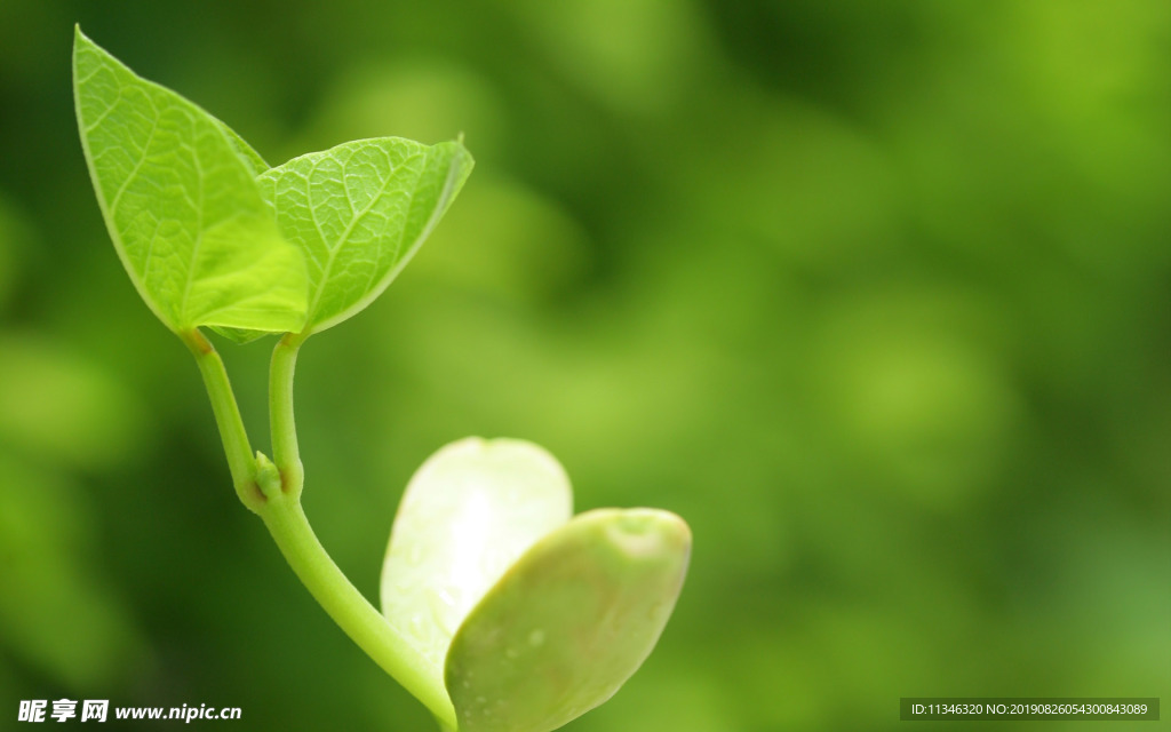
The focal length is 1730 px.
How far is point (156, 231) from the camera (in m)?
0.131
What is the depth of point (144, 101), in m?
0.125
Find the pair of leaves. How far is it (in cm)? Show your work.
Pixel: (249, 207)
Edge pixels: (88, 161), (411, 253)
Size in pixels = √((411 − 88)² + (253 − 161)²) = 336 px
Physical size ≈ 2.6 cm
Distance = focal length × physical size ÷ size in pixels = 1730 × 2.6 ÷ 336 = 13.4 cm
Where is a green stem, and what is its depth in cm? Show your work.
Pixel: (321, 563)
Edge pixels: (276, 348), (444, 727)
Size in pixels = √((444 − 276)² + (727 − 348)²) = 415 px
Physical size ≈ 3.2 cm
Distance = focal length × physical size ÷ size in pixels = 1730 × 3.2 ÷ 415 = 13.3 cm
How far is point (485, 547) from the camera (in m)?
0.162
